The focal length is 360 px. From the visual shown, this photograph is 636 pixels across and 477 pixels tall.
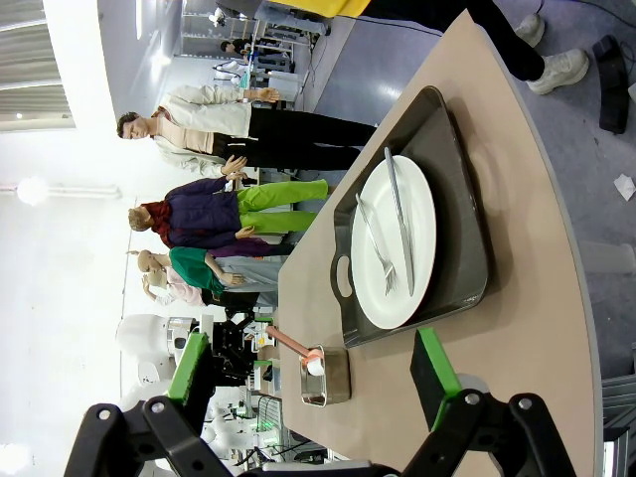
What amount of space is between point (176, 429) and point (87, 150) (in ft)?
18.847

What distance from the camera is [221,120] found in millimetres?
2086

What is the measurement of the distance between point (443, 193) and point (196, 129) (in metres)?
2.062

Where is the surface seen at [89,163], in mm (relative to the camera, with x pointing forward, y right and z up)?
(4465, -3357, 1197)

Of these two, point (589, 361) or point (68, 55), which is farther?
point (68, 55)

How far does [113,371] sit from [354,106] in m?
4.147

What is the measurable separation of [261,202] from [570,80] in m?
2.253

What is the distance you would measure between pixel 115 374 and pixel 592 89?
16.783ft

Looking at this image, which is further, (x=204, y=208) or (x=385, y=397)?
(x=204, y=208)

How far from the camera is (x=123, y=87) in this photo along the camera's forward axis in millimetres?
3983

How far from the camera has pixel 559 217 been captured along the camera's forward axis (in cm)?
27.1

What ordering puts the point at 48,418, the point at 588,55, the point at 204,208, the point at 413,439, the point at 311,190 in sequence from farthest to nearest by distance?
the point at 48,418, the point at 311,190, the point at 204,208, the point at 588,55, the point at 413,439

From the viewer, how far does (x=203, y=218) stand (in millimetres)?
2600

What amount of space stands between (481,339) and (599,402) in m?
0.160

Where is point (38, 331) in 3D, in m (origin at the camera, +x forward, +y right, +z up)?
(3.638, -3.701, -1.140)

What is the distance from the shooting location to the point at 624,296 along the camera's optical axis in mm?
780

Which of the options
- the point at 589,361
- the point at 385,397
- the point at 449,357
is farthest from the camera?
the point at 385,397

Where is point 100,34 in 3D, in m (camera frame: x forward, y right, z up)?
(2.791, -2.257, 2.183)

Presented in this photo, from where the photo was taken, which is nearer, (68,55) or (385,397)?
(385,397)

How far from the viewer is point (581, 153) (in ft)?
3.106

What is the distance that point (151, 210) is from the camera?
8.316ft

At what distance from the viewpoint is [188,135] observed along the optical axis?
2.144 metres

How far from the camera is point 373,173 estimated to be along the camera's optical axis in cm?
58.4
